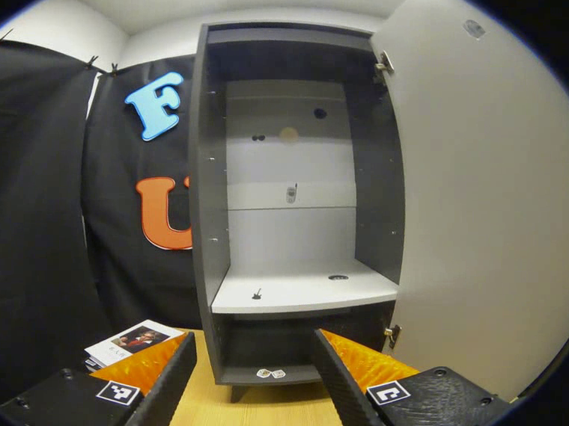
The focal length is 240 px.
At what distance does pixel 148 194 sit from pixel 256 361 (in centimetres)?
73.0

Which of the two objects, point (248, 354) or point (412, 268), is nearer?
point (412, 268)

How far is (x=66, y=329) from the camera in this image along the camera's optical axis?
0.520 meters

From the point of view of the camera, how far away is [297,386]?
460 mm

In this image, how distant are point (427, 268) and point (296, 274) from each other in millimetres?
299

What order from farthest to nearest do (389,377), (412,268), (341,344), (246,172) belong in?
(246,172) → (412,268) → (341,344) → (389,377)

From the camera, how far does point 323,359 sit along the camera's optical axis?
0.118 meters

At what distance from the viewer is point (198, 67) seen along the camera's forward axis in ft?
1.090

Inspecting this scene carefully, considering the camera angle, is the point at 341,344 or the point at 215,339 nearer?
the point at 341,344

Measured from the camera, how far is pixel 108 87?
2.493ft

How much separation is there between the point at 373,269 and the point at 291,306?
0.863 ft

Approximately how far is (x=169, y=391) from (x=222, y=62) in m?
0.664

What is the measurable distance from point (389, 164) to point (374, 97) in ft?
0.623

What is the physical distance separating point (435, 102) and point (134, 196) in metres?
0.944

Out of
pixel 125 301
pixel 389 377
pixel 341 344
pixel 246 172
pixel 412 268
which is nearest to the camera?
pixel 389 377

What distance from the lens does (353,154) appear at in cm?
65.3

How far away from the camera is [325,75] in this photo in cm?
59.8

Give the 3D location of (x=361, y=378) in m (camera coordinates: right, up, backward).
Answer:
(0.040, -0.087, -0.084)

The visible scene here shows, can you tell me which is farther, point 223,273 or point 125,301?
point 125,301

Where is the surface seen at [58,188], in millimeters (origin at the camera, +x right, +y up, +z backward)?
(-824, 127, -589)

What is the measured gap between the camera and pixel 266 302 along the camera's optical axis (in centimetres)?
37.1

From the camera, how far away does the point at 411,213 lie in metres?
0.367

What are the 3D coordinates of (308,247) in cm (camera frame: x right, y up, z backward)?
(6.7, -10.4, -64.2)
